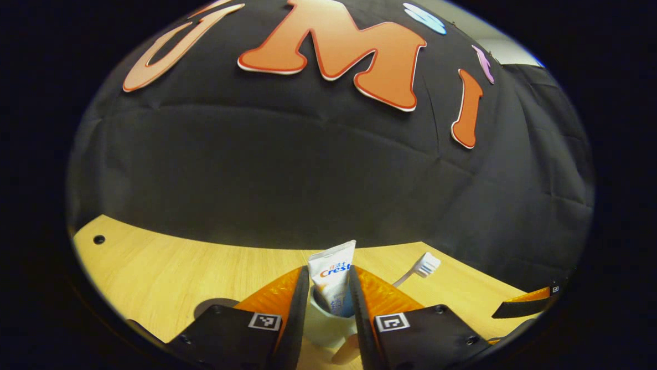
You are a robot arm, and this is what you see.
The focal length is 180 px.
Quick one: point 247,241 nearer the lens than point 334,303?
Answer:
No.
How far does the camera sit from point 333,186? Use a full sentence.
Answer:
From the lens, point 333,186 is about 37.5 cm away.
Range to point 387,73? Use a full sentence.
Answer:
Point 387,73 sits 30.5 cm from the camera.
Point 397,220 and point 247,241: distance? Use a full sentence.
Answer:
From point 397,220 to point 247,241 it is 40.8 cm.
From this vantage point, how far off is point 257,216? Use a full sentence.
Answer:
Measured from the camera, point 257,216 is 35.3 cm away.
